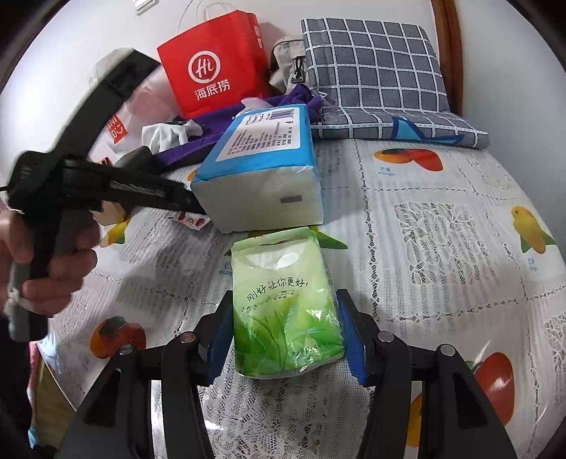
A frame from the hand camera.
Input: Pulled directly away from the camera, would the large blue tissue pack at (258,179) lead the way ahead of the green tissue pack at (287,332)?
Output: yes
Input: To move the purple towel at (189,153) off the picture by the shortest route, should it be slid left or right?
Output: left
